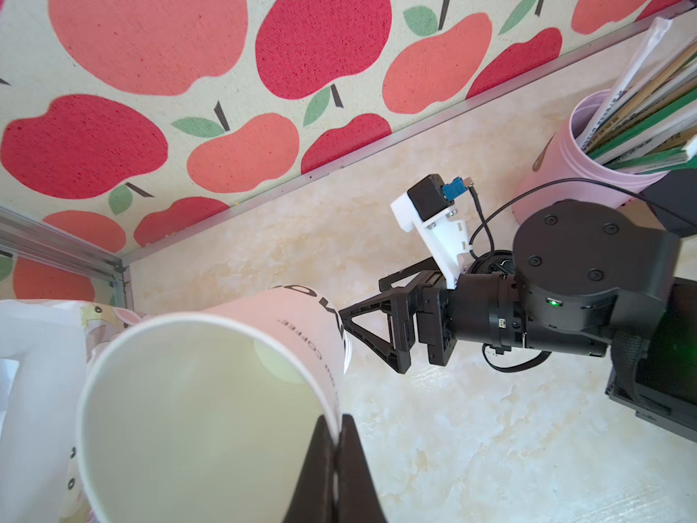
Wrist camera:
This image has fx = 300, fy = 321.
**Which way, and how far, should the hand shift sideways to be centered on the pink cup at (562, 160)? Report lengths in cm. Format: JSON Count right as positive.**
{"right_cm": 26.2}

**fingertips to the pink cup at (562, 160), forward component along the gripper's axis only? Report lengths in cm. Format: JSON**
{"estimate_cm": 27.9}

